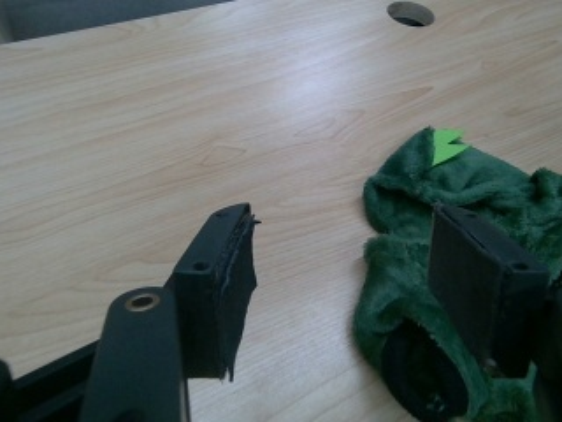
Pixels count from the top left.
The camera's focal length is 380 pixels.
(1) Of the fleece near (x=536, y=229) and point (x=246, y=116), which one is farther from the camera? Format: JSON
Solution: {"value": "point (x=246, y=116)"}
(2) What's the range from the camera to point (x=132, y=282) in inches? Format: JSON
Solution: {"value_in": 8.1}
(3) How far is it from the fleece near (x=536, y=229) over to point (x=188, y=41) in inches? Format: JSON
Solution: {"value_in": 11.8}
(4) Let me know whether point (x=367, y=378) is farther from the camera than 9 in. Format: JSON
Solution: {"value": false}
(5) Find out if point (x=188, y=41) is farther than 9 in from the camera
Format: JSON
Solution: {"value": true}
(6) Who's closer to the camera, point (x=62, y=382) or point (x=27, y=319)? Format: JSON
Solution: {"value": "point (x=62, y=382)"}
